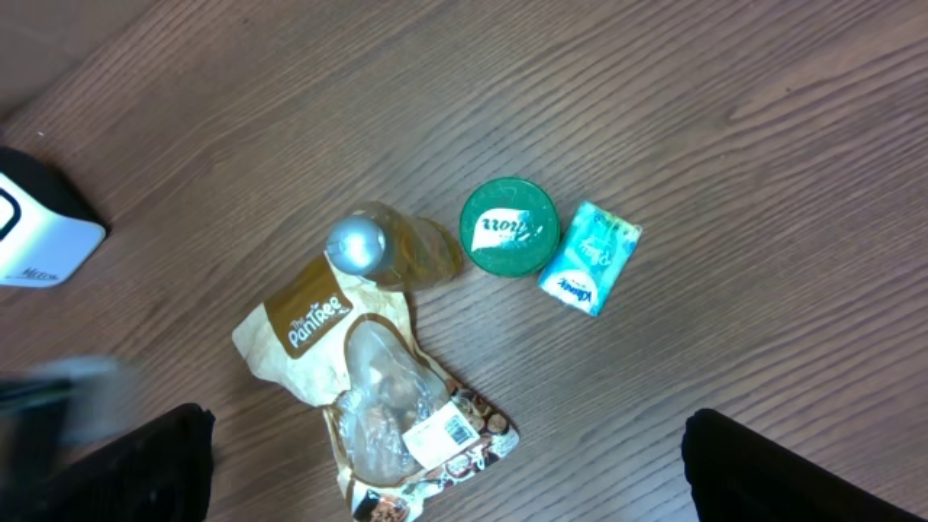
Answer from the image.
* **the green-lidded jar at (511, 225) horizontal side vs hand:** Right.
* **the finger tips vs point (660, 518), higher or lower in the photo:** Higher.
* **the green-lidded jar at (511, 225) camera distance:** 11.8 inches.
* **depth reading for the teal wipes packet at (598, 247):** 13.7 inches.
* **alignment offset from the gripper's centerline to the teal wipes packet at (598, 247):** 4.0 inches right, 2.6 inches down.
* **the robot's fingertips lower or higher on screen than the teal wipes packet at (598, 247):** Lower.
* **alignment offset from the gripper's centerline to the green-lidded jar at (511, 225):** 1.2 inches right, 1.3 inches down.
